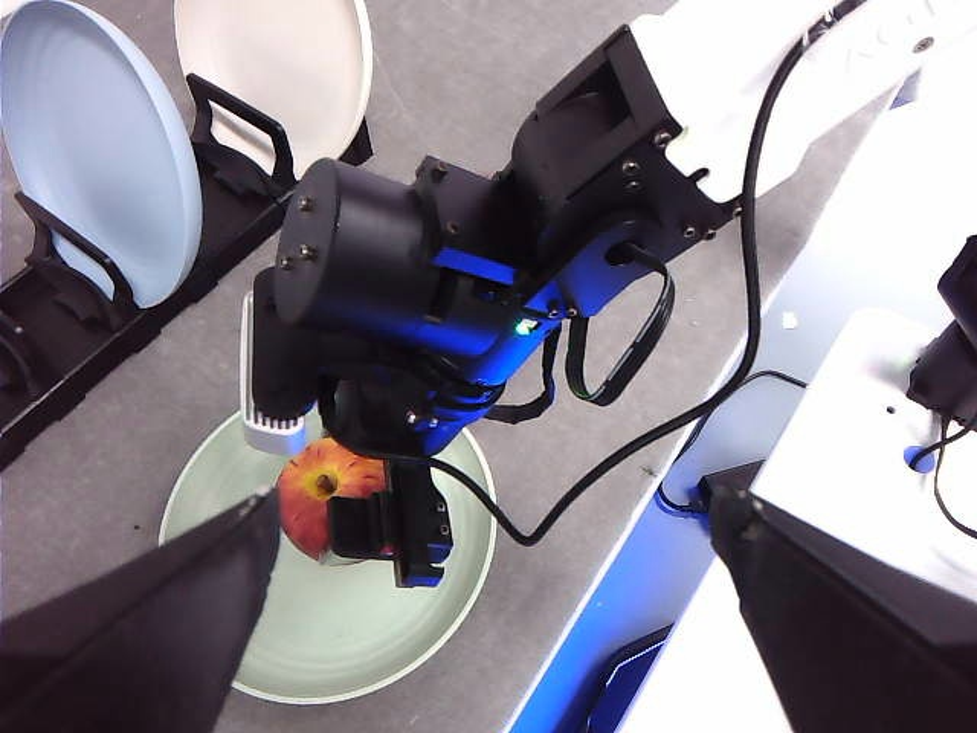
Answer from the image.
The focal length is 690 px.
Side of the plate at <341, 632> with respect to the end effector: left or right?
left
Side of the apple at <324, 472> with respect to the end effector: left or right?
left
What is the up/down distance the TCP must travel in the tool frame to align with the plate at <341, 632>?
21.7 cm down
